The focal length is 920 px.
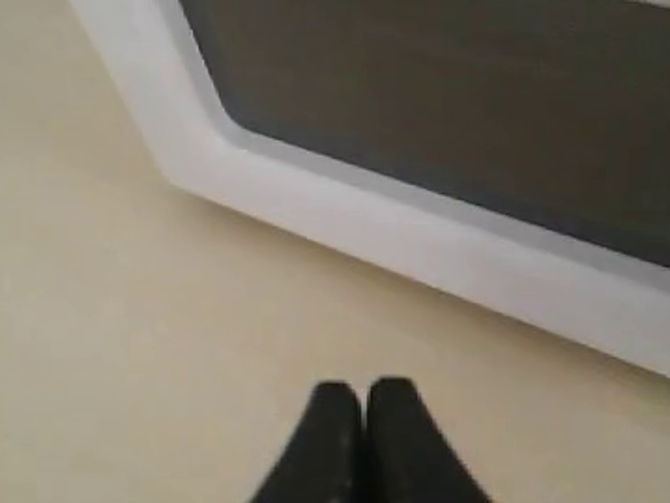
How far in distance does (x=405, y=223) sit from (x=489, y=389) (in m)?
0.09

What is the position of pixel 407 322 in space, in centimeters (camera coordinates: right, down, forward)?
(3.4, 3.4, 44.1)

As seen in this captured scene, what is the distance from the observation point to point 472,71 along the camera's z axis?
29.7 cm

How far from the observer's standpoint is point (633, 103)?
0.27 meters

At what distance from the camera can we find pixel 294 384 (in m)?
0.43

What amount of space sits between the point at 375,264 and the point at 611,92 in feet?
0.70

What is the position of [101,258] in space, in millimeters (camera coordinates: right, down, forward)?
(-126, 4, 508)

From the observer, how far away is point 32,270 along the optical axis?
0.51 meters

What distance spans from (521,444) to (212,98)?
20.2cm

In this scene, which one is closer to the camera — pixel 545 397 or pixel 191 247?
pixel 545 397

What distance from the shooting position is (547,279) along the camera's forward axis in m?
0.36

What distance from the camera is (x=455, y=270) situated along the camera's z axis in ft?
1.29

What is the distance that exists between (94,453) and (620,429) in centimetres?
23.3

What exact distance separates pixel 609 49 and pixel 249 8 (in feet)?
0.47

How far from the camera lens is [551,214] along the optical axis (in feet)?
1.13

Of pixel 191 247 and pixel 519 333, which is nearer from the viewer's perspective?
pixel 519 333

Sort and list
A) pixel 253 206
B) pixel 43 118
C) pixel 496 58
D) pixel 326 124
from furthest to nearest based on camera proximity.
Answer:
pixel 43 118 → pixel 253 206 → pixel 326 124 → pixel 496 58

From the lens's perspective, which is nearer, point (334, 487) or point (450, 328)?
point (334, 487)

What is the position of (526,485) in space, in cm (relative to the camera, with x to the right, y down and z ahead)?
(7.8, 9.5, 37.9)

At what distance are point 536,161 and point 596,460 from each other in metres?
0.14

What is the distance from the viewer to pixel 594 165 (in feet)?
0.99

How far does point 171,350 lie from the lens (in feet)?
1.51

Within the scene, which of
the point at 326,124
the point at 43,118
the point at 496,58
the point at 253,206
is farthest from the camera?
the point at 43,118
